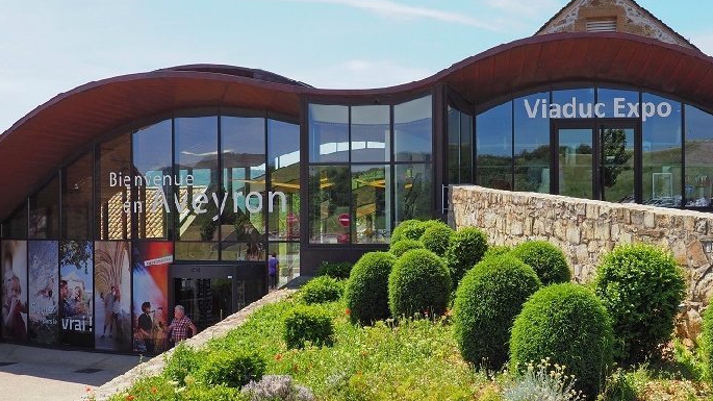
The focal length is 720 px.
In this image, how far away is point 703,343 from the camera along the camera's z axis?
6.20 m

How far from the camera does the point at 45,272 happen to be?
76.4 ft

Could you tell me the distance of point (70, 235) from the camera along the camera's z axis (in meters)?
22.9

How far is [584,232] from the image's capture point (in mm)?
9390

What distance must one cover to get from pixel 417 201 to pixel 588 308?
1122 cm

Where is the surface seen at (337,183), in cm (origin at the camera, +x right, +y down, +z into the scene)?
(-46, -41, 1790)

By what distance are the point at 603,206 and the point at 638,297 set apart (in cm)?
212

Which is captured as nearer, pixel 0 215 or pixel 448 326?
pixel 448 326

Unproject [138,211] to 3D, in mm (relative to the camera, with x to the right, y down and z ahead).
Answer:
(-6544, 345, 22033)

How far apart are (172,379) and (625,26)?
25068 mm

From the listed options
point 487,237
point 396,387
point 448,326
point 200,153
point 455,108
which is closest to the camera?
point 396,387

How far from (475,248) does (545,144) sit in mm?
7849

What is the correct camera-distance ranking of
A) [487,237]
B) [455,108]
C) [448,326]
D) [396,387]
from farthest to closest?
[455,108]
[487,237]
[448,326]
[396,387]

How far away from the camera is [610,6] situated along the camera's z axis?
28.4 metres

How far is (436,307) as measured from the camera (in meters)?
10.4

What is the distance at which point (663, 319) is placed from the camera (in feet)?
23.0

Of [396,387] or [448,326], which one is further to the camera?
[448,326]

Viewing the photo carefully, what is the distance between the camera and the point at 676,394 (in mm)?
6247

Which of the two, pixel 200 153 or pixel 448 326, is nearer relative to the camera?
pixel 448 326

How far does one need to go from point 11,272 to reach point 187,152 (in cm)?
765

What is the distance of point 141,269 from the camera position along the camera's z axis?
21.8m

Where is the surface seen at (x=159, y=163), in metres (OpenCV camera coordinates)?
(-5.85, -1.11, 21.74)

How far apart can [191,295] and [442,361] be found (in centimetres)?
1468
